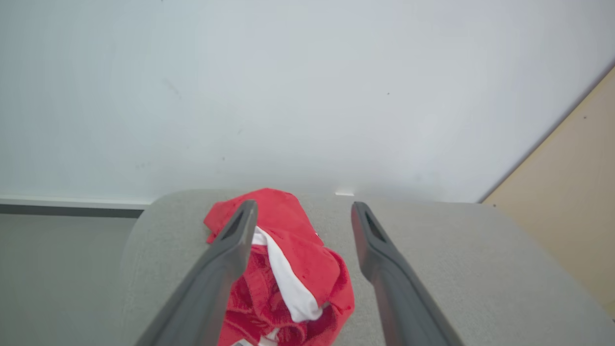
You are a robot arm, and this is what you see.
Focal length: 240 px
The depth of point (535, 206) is 30.4 in.
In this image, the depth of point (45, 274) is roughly 21.0 in.
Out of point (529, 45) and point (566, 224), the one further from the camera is point (566, 224).
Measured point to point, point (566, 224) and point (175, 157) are 45.7 in apart.
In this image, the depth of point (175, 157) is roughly 24.2 in.
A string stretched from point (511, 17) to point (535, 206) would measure 23.6 in.
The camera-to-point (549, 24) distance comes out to 22.5 in.
